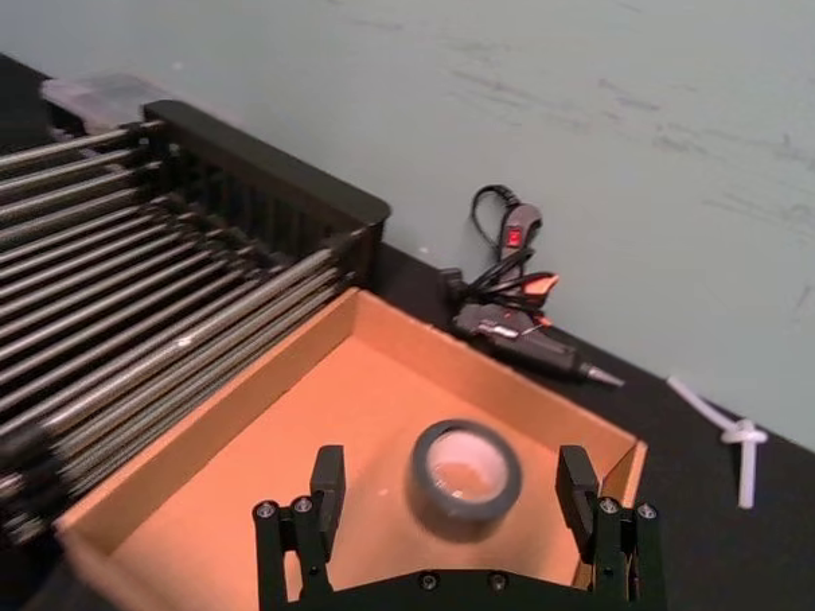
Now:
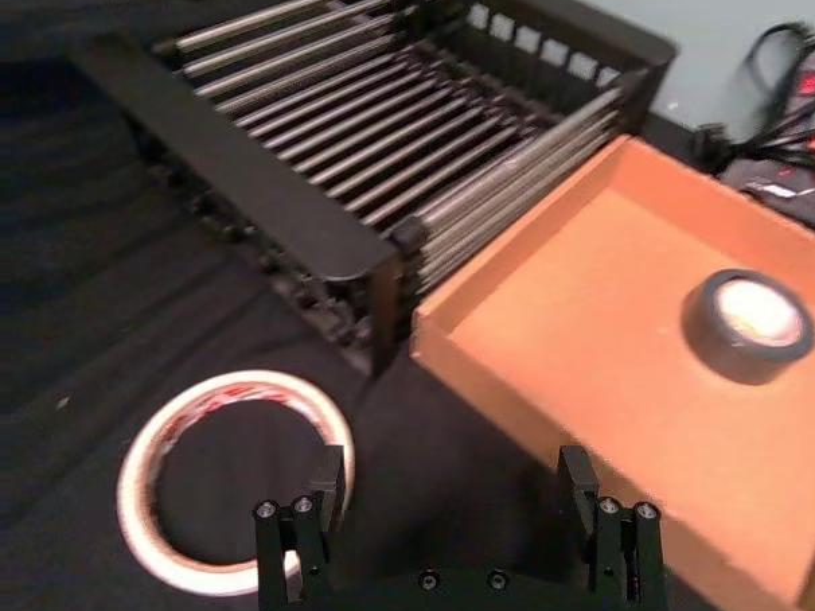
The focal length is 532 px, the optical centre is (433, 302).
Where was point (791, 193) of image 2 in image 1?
[515, 333]
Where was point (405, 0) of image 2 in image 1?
[145, 156]
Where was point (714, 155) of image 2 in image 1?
[451, 299]
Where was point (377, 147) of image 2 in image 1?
[91, 310]
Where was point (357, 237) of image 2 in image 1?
out of view
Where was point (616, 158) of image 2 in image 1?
[350, 309]
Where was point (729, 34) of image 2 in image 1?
[453, 192]
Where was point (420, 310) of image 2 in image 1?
[60, 522]
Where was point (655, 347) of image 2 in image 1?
[375, 513]
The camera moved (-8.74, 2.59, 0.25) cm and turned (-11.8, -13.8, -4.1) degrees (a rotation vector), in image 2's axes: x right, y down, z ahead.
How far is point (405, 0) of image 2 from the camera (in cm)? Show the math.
In image 1: (145, 156)
Lens distortion: small
Corrected for the turn = (145, 156) rotated by (11.8, 13.8, 4.1) degrees = (293, 33)
Parallax in x = 293 − 405 = -112 px
Pixels from centre = 293 − 433 = -140 px
Depth = (focal length × move right − pixels from centre × move ahead) / parallax = (532 × (-8.74) − (-140) × 0.25) / (-112) = (-4649.68 − (-35)) / (-112) = -4614.68 / (-112) = 41.2 cm
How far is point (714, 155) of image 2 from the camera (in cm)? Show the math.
In image 1: (451, 299)
Lens distortion: small
Corrected for the turn = (451, 299) rotated by (11.8, 13.8, 4.1) degrees = (590, 191)
Parallax in x = 590 − 714 = -124 px
Pixels from centre = 590 − 433 = 157 px
Depth = (focal length × move right − pixels from centre × move ahead) / parallax = (532 × (-8.74) − 157 × 0.25) / (-124) = (-4649.68 − 39.25) / (-124) = -4688.93 / (-124) = 37.8 cm
